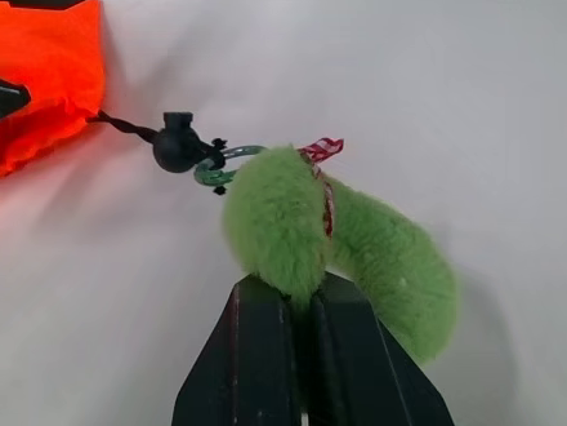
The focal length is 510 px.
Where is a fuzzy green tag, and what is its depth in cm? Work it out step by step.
Position in the image: (353, 249)
Endpoints: (228, 187), (455, 321)
Apparent size = sqrt((455 - 228)^2 + (321 - 187)^2) = 264 px
Actual size ≈ 5.7 cm
Depth = focal length * actual size / apparent size = 510 * 5.7 / 264 = 11.0 cm
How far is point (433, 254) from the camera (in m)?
0.11
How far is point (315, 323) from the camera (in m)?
0.08
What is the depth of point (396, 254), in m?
0.11
